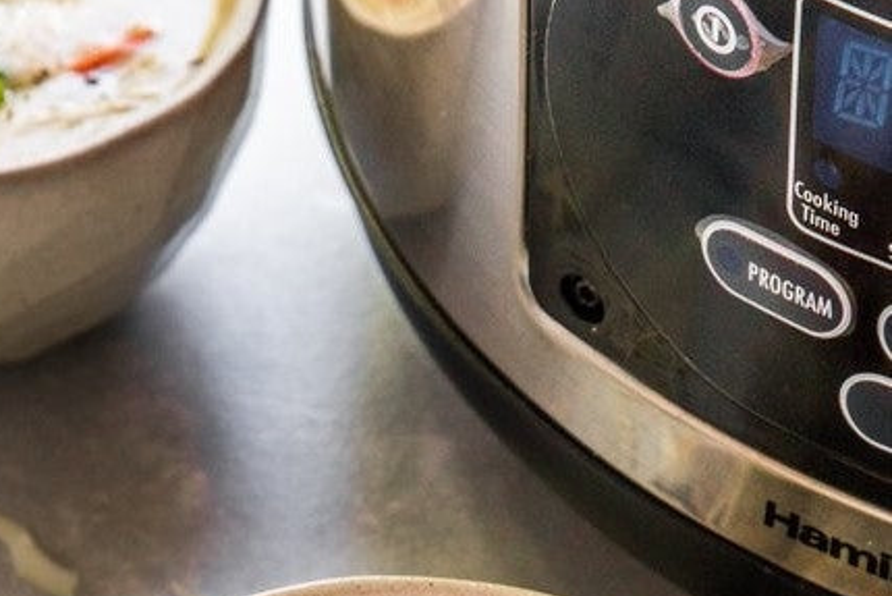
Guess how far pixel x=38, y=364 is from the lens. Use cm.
75.4 cm, roughly.

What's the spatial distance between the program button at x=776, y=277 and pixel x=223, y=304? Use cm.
Looks like 21.7 cm.

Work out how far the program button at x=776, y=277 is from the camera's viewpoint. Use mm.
I'd estimate 573 mm.

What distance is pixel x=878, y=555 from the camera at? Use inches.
I'd say 23.6 in.

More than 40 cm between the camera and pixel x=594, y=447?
yes

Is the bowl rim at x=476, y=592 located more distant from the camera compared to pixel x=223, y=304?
no

